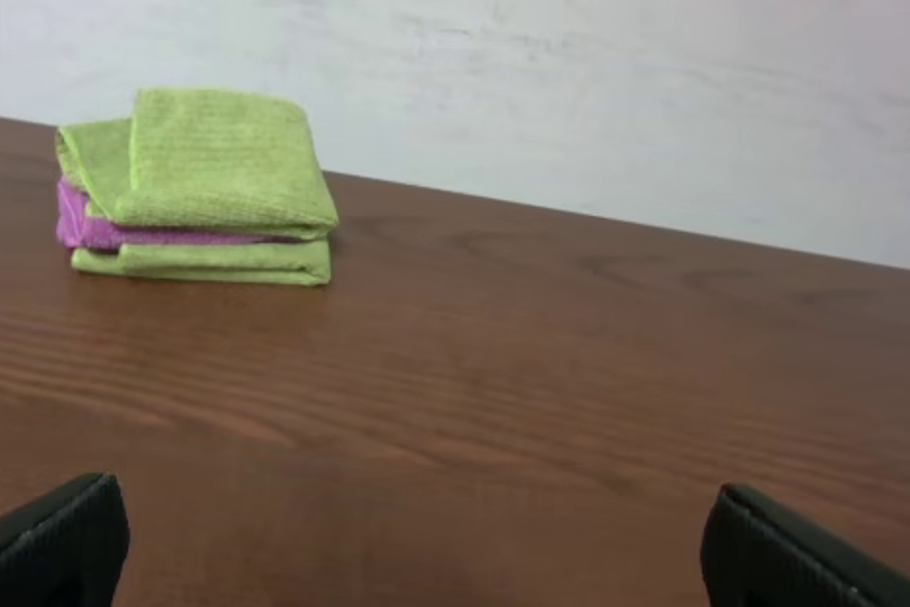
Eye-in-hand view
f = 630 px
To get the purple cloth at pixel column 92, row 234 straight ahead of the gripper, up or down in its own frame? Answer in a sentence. In the tool frame, pointing straight at the purple cloth at pixel column 92, row 234 requires the gripper to move down.
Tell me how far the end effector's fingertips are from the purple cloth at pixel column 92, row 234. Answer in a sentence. Measured from the fingertips, the purple cloth at pixel column 92, row 234 is 35.2 centimeters away.
